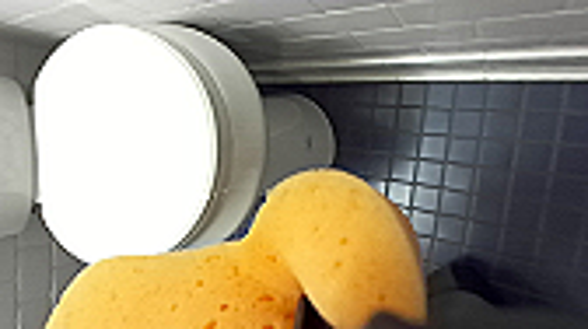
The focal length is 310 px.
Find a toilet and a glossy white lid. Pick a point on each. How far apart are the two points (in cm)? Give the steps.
Toilet: at (166, 148), depth ≈ 35.4 cm
Glossy white lid: at (127, 138), depth ≈ 39.7 cm
Gap in the image plane ≈ 6.9 cm
Depth gap = 39.7 - 35.4 = 4.3 cm
Distance = √(gap in the image plane² + depth gap²) = √(6.9² + 4.3²) = 8.1 cm
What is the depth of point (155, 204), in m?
0.37
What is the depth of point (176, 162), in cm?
34.4
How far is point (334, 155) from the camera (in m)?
0.73
